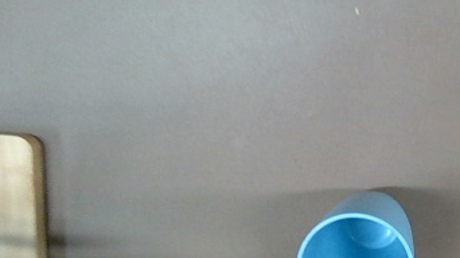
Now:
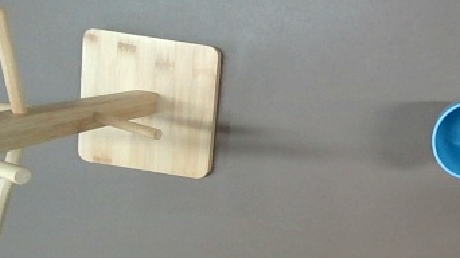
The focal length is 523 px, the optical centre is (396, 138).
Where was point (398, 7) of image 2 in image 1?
[268, 63]
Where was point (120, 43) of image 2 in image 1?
out of view
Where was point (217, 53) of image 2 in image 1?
[31, 144]
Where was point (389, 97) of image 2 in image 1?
[269, 187]
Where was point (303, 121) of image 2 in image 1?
[158, 226]
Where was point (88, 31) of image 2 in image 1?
out of view
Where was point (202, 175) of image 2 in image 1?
out of view
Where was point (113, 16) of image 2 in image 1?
out of view
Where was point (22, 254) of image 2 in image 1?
out of view
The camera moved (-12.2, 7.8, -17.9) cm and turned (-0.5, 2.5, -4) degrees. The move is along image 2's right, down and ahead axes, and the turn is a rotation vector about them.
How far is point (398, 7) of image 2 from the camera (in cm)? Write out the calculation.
Same point in image 1: (268, 63)
Lens distortion: small
With the camera's turn undone = (268, 63) rotated by (0.5, -2.5, 4) degrees = (249, 48)
Parallax in x = 249 − 398 = -149 px
Pixels from centre = 249 − 396 = -147 px
Depth = (focal length × move right − pixels from centre × move ahead) / parallax = (523 × (-12.2) − (-147) × (-17.9)) / (-149) = (-6380.6 − 2631.3) / (-149) = -9011.9 / (-149) = 60.5 cm
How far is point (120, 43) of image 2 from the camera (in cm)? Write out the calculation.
Same point in image 1: out of view, so can't triangulate
Depth by eye ≈ 60.7 cm
